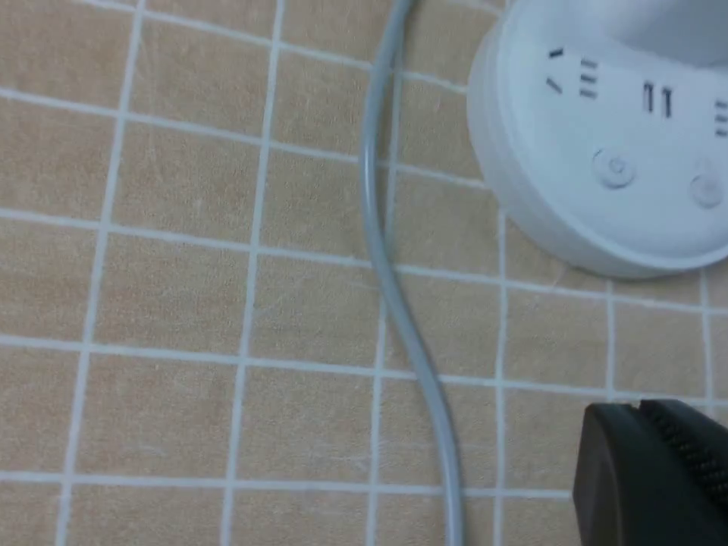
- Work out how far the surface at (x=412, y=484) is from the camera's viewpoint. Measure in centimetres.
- 24.6 centimetres.
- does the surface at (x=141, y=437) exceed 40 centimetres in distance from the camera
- Nope.
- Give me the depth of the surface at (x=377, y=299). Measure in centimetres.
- 25.3 centimetres.
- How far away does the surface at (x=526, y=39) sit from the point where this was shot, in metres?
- 0.261 metres.
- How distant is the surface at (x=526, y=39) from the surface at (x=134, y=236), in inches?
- 6.3 inches.
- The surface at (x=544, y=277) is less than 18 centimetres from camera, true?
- Nope.
